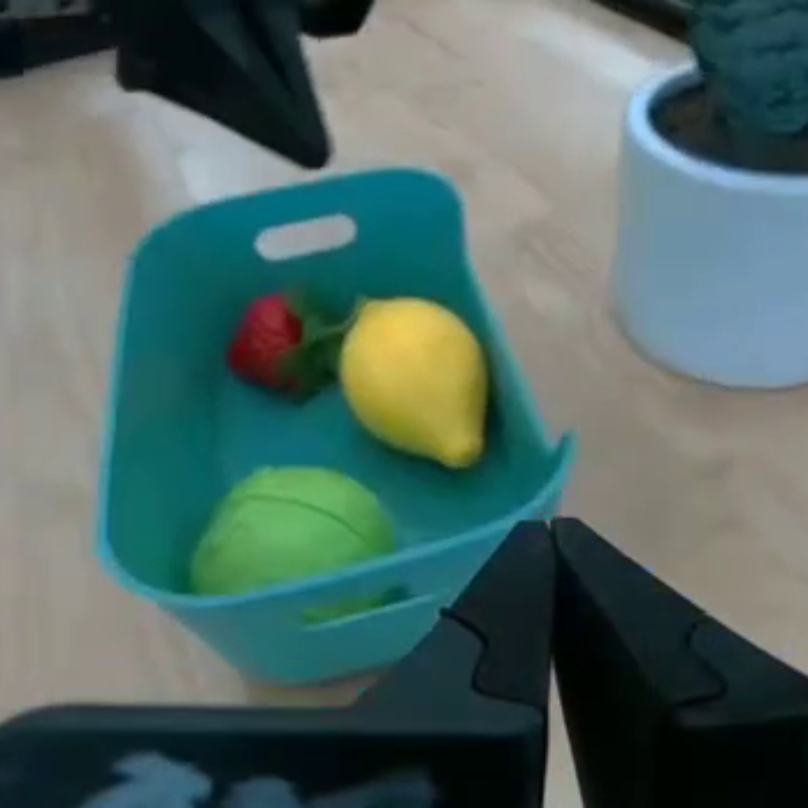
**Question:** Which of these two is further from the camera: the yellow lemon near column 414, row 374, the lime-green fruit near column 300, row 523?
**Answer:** the yellow lemon

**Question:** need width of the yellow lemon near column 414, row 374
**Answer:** 0.043 m

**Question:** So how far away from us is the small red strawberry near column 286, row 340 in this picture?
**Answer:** 0.247 m

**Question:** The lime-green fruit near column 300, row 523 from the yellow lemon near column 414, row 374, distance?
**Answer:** 0.058 m

